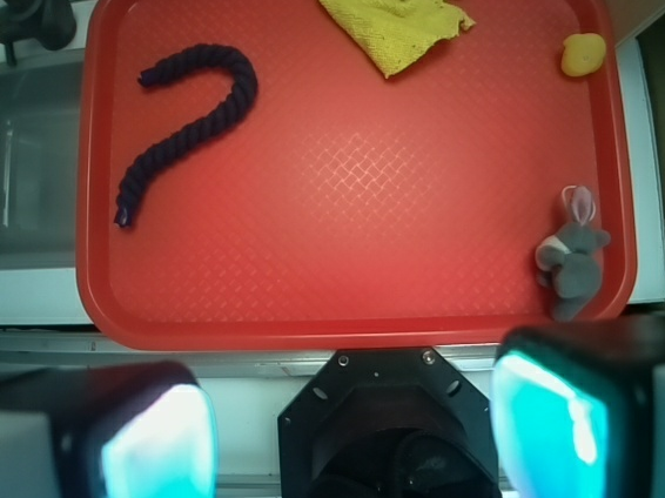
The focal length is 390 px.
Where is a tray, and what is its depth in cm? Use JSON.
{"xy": [353, 311], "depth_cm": 28.9}
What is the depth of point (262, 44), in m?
0.300
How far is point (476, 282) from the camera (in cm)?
29.3
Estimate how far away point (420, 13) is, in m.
0.296
